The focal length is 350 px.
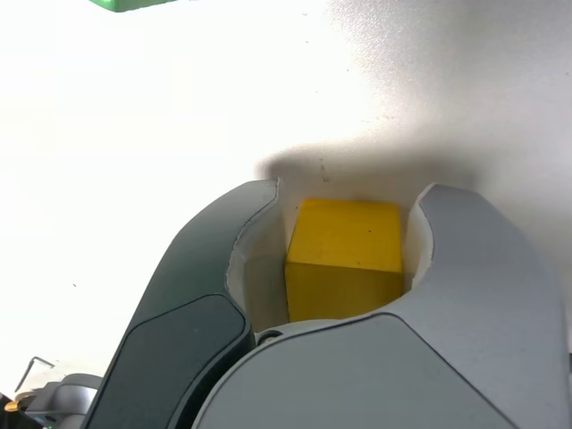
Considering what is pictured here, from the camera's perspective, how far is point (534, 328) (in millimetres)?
58

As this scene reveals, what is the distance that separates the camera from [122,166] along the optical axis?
162 mm

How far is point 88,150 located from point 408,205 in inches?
5.72

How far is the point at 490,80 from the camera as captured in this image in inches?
4.28

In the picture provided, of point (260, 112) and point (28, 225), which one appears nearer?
point (260, 112)

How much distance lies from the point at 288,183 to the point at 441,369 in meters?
0.104

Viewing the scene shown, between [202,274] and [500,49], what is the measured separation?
10.7 centimetres

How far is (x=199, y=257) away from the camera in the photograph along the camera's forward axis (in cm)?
8.7

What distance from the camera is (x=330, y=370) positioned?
55 millimetres

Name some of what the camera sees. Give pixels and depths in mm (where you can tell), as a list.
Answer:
- green cube (129, 4)
- yellow cube (346, 247): 122 mm

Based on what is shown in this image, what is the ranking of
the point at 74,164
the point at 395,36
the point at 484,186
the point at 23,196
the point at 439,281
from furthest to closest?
the point at 23,196 > the point at 74,164 > the point at 484,186 > the point at 395,36 > the point at 439,281

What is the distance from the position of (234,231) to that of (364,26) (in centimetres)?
7.5

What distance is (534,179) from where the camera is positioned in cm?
12.4

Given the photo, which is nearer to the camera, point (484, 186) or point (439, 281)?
point (439, 281)

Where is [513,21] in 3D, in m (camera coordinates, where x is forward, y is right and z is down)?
(0.099, 0.066, -0.055)

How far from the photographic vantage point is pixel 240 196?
11.0 centimetres

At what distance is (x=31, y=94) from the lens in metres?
0.150

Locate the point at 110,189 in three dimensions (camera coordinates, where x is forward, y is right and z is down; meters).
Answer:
(0.172, -0.086, -0.012)
